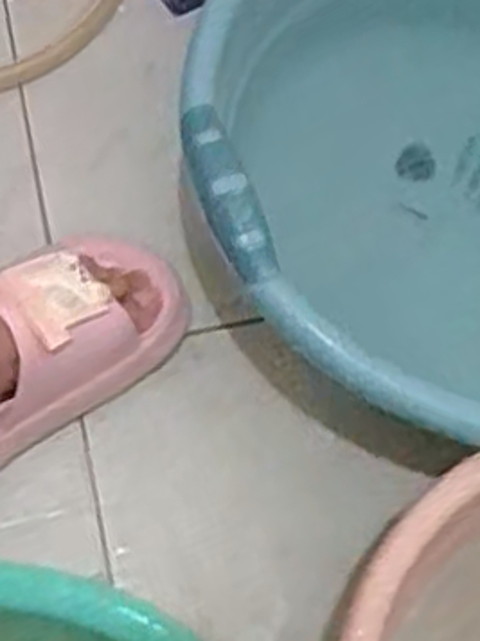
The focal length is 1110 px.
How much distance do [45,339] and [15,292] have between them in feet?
0.122

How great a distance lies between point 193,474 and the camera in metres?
0.714

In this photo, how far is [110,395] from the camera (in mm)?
704

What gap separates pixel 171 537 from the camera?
710 millimetres

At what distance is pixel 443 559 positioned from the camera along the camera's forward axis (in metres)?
0.630

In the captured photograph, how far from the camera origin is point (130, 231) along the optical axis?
0.761 meters

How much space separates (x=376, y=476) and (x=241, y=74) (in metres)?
0.274

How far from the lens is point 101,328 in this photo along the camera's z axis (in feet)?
2.181

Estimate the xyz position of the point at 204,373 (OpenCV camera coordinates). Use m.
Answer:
(-0.024, 0.033, 0.728)

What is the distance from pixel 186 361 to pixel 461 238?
0.203 metres

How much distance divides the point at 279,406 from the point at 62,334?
0.546ft

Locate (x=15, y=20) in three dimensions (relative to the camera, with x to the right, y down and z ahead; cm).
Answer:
(-16.3, -21.5, 77.4)

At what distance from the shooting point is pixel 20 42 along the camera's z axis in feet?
2.512

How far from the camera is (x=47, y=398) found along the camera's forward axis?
67.2 centimetres

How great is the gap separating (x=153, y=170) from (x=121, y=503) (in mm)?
226

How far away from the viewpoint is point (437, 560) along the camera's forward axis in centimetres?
62.8

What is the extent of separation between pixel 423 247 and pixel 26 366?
280 mm

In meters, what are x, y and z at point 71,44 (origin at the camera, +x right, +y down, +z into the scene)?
(-0.121, -0.197, 0.771)
